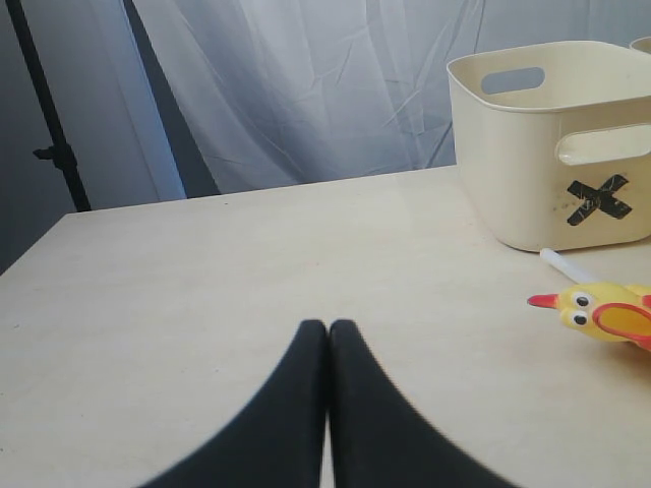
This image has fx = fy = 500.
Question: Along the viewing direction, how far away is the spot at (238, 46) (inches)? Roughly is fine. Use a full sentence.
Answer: The spot at (238, 46) appears at a camera distance of 32 in.

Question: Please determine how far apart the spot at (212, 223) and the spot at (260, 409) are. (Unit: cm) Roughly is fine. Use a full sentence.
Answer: The straight-line distance between the spot at (212, 223) and the spot at (260, 409) is 57 cm.

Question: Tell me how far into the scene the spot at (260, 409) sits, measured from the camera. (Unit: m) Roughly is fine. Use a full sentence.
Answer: The spot at (260, 409) lies at roughly 0.08 m from the camera.

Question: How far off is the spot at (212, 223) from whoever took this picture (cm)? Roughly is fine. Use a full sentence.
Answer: The spot at (212, 223) appears at a camera distance of 63 cm.

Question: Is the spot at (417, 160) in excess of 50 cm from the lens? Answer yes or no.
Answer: yes

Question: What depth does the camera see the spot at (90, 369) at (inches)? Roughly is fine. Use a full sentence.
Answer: The estimated depth of the spot at (90, 369) from the camera is 17 in.

